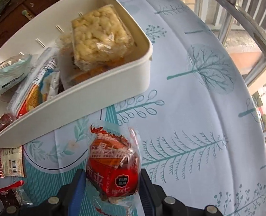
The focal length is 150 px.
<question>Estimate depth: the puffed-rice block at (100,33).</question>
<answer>14.8 cm</answer>
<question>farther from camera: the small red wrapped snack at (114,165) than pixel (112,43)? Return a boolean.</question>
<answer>false</answer>
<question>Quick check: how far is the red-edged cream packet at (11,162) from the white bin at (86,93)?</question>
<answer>23.6 cm</answer>
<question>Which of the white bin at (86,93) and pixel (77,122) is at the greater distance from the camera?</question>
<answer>pixel (77,122)</answer>
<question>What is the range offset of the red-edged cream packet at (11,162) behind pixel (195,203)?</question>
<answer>5.1 cm</answer>
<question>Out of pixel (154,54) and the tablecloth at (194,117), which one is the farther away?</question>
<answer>pixel (154,54)</answer>
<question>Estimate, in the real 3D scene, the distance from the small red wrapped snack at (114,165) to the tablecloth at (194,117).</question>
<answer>14.4 cm</answer>
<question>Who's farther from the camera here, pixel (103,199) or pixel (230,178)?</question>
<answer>pixel (230,178)</answer>
